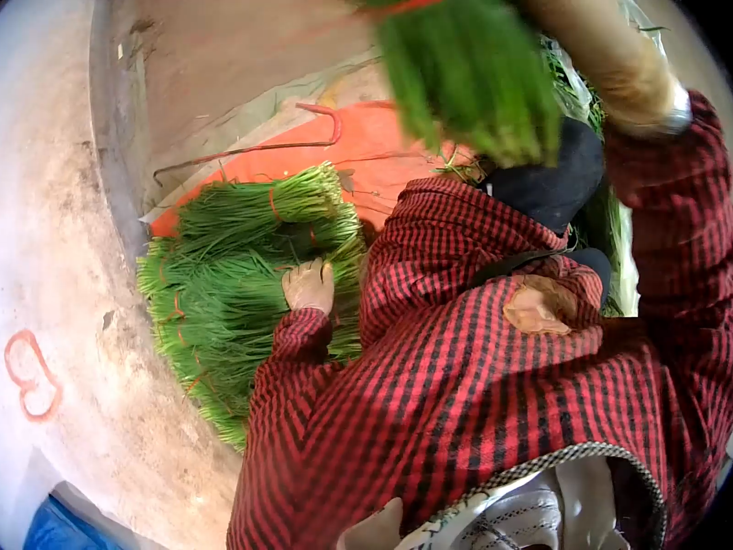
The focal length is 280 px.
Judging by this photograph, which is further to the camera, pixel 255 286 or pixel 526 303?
pixel 255 286

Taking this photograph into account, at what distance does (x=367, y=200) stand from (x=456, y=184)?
38.2 cm

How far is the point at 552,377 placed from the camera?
145mm

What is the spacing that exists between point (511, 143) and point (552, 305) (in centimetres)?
16.0

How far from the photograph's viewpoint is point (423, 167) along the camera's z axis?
680 mm

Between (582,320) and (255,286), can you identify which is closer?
(582,320)

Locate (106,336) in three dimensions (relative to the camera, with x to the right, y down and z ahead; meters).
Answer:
(-0.736, 0.176, 0.531)

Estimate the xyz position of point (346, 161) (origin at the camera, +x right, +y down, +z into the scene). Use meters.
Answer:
(-0.047, -0.289, 0.678)

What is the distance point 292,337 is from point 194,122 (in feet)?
2.568

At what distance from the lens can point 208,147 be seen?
70.9 cm

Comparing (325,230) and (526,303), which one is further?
(325,230)

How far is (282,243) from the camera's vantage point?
25.92 inches

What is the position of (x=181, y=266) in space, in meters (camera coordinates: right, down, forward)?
(-0.480, -0.024, 0.619)

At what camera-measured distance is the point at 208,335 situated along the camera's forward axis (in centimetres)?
58.8

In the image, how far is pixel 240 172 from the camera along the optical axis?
70.7 cm

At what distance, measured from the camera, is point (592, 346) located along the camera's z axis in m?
0.155

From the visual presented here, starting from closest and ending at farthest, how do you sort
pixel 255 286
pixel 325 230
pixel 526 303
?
pixel 526 303 → pixel 255 286 → pixel 325 230

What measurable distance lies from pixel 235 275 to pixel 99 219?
1.901 ft

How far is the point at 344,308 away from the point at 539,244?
16.04 inches

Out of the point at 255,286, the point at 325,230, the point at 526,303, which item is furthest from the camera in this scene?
the point at 325,230

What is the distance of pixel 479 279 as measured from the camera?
0.299 meters

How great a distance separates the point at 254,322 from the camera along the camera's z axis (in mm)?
574

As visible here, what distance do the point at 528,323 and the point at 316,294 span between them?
0.414 meters
